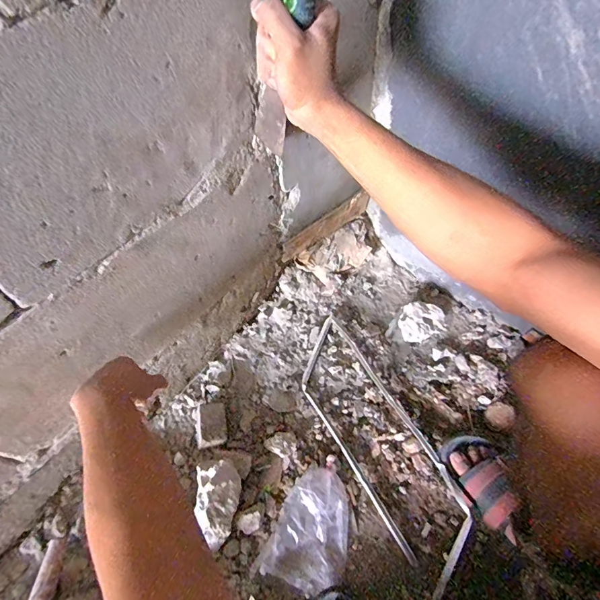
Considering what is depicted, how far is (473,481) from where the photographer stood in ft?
1.916

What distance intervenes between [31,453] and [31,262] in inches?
10.49

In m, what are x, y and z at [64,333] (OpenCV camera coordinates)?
(-0.247, 0.035, 0.396)

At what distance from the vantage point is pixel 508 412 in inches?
25.01

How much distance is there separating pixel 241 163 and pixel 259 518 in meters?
0.510

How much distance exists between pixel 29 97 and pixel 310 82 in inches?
8.31

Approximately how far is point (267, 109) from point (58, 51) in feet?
0.669

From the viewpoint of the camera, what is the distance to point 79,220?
344 millimetres

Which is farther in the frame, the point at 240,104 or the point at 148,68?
the point at 240,104

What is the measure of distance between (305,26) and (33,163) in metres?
0.239

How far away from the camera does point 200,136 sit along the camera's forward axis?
404 millimetres

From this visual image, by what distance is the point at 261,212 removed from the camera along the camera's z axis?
1.868ft

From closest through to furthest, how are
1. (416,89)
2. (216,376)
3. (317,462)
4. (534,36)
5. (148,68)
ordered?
(148,68)
(534,36)
(416,89)
(317,462)
(216,376)

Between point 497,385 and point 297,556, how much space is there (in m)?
0.433

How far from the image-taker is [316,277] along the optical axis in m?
0.770

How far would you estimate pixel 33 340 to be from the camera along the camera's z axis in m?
0.372

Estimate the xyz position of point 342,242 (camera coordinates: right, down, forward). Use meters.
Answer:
(0.082, -0.113, 0.743)

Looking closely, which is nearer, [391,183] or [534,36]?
[391,183]

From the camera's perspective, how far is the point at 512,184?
1.799 feet

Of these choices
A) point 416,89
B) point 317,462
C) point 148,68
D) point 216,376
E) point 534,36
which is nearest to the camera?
point 148,68

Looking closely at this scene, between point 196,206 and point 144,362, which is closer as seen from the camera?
point 196,206

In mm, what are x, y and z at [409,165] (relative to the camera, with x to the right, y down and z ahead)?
(100, -122, 345)

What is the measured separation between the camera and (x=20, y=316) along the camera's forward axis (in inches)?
13.89
